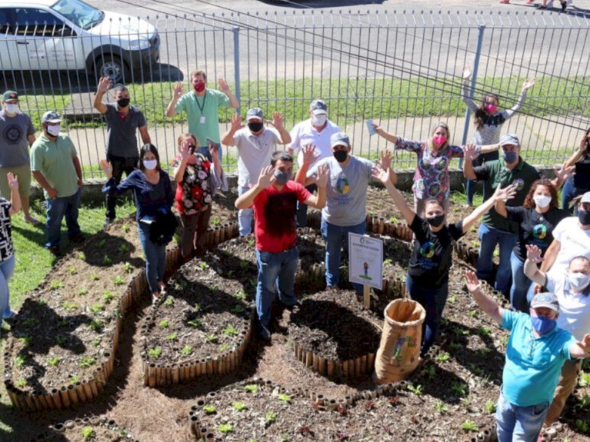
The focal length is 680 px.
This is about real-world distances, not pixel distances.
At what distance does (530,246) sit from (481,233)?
194 cm

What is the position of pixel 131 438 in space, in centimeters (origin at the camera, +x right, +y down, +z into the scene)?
(-148, 197, 612)

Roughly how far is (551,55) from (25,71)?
1206 cm

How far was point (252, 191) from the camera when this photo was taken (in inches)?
268

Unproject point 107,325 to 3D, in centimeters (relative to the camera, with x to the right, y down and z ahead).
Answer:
(-208, 116, 752)

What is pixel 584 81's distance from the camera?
543 inches

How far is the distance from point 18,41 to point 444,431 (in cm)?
869

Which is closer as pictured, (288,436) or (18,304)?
(288,436)

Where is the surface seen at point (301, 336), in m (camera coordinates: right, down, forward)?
(0.07, 1.25, 7.36)

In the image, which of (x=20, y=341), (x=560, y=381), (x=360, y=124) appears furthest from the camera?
(x=360, y=124)

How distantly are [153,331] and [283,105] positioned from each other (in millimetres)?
6709

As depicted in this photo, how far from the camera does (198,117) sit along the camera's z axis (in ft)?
31.2

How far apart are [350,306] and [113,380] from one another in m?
2.72

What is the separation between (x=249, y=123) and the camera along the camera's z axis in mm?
8300

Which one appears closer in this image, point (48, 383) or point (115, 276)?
point (48, 383)

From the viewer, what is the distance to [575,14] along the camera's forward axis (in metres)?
19.6

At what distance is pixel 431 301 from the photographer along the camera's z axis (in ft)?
22.2

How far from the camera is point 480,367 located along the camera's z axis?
693cm

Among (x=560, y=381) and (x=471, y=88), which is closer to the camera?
(x=560, y=381)

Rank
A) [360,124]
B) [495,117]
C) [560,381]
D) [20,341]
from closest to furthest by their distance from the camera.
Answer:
[560,381] → [20,341] → [495,117] → [360,124]

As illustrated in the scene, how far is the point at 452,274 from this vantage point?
850 cm

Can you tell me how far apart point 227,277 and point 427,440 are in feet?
10.8

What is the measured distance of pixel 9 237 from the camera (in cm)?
724
